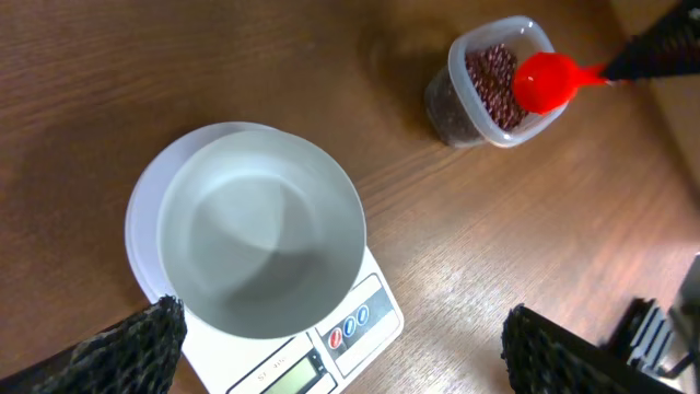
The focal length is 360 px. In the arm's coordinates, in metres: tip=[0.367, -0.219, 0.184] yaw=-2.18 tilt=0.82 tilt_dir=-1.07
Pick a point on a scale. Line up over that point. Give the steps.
Scale: at (307, 362)
Spot straight below the gripper: (249, 304)
Gap right in the picture ≈ 0.052 m
Gap up in the picture ≈ -0.043 m
Picture right, in the arm's axes = (cos(yaw), sin(yaw)) = (cos(-2.18), sin(-2.18)) = (-0.572, -0.820)
Picture up, in the arm's axes = (-sin(yaw), cos(yaw)) = (0.820, -0.572)
Move = gap right × picture right + gap up × picture up = 0.052 × (-0.572, -0.820) + (-0.043) × (0.820, -0.572) = (-0.065, -0.018) m
Target = tip + move = (0.367, -0.219) + (-0.065, -0.018) = (0.302, -0.237) m
Distance to move = √((-0.065)² + (-0.018)²) = 0.067 m
Lined up before moving (within 0.02 m)? 0.067 ≥ 0.02, so no
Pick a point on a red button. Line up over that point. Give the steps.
Red button: at (336, 335)
Spot straight below the gripper: (249, 304)
Gap right in the picture ≈ 0.075 m
Gap up in the picture ≈ -0.025 m
Picture right, in the arm's axes = (cos(yaw), sin(yaw)) = (cos(-2.18), sin(-2.18)) = (-0.572, -0.820)
Picture up, in the arm's axes = (-sin(yaw), cos(yaw)) = (0.820, -0.572)
Move = gap right × picture right + gap up × picture up = 0.075 × (-0.572, -0.820) + (-0.025) × (0.820, -0.572) = (-0.063, -0.047) m
Target = tip + move = (0.367, -0.219) + (-0.063, -0.047) = (0.304, -0.266) m
Distance to move = √((-0.063)² + (-0.047)²) = 0.079 m
Lined up before moving (within 0.02 m)? 0.079 ≥ 0.02, so no
